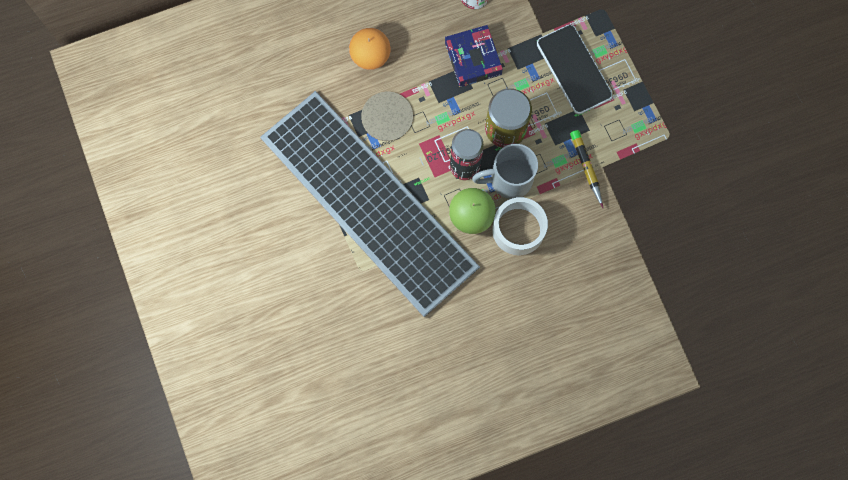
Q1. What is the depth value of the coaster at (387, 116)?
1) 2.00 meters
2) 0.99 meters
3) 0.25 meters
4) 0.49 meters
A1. 1)

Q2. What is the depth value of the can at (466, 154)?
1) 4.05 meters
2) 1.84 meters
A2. 2)

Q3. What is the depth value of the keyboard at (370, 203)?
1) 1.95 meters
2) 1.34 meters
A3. 1)

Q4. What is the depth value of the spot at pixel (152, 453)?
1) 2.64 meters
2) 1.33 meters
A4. 1)

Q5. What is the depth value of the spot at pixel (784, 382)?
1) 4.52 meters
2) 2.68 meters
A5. 2)

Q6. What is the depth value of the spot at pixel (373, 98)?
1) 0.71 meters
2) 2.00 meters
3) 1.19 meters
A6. 2)

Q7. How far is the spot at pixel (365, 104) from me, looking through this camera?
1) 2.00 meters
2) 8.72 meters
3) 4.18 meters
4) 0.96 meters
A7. 1)

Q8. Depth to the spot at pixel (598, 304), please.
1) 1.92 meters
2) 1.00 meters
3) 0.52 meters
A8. 1)

